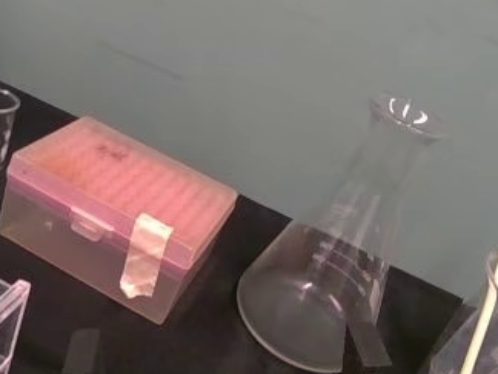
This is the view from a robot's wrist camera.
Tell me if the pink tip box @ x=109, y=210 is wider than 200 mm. No
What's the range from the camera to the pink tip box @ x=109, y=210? I'd estimate 33 cm.
